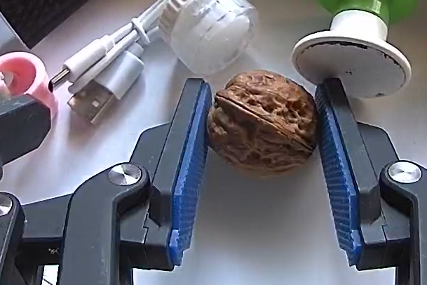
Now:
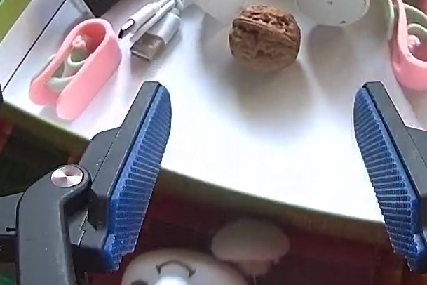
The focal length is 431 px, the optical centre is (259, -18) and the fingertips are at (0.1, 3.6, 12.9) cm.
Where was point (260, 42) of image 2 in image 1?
[256, 141]
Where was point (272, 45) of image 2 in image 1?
[274, 149]
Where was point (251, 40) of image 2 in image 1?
[241, 135]
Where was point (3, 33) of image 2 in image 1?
out of view
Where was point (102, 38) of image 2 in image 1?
[31, 82]
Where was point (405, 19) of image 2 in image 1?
out of view
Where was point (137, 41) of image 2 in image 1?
[77, 92]
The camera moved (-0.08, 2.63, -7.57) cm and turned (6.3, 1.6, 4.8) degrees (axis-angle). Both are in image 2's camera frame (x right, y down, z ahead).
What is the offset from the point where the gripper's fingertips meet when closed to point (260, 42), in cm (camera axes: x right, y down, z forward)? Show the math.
Match in image 1: (256, 141)
Lens distortion: small
Corrected for the turn = (256, 141) rotated by (-6.3, -1.6, -4.8) degrees = (260, 198)
Disparity in y = 198 - 42 = 156 px
Pixels from centre = 198 - (-18) = 216 px
Depth = (focal length * move down - pixels from centre * move ahead) / disparity = (431 * 2.63 - 216 * (-7.57)) / 156 = (1133.53 - (-1635.12)) / 156 = 2768.65 / 156 = 17.7 cm
Right of the camera = (x - centre x) * depth / focal length = (260 - 259) * 17.7 / 431 = 0.0 cm
Down from the camera = (y - centre y) * depth / focal length = (42 - (-18)) * 17.7 / 431 = 2.5 cm
Offset = (right, down, depth) - fingertips = (0.0, 2.5, 17.7) - (0.1, 3.6, 12.9) = (-0.1, -1.1, 4.8) cm
Would closing now pinch that exact spot? no
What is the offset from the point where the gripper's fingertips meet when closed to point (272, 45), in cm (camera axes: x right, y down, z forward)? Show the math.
Match in image 1: (274, 149)
Lens distortion: significant, but it mostly cancels in the depth
Corrected for the turn = (274, 149) rotated by (-6.3, -1.6, -4.8) degrees = (279, 204)
Disparity in y = 204 - 45 = 159 px
Pixels from centre = 204 - (-18) = 222 px
Depth = (focal length * move down - pixels from centre * move ahead) / disparity = (431 * 2.63 - 222 * (-7.57)) / 159 = (1133.53 - (-1680.54)) / 159 = 2814.07 / 159 = 17.7 cm
Right of the camera = (x - centre x) * depth / focal length = (272 - 259) * 17.7 / 431 = 0.5 cm
Down from the camera = (y - centre y) * depth / focal length = (45 - (-18)) * 17.7 / 431 = 2.6 cm
Offset = (right, down, depth) - fingertips = (0.5, 2.6, 17.7) - (0.1, 3.6, 12.9) = (0.4, -1.0, 4.8) cm
Would closing now pinch that exact spot? no
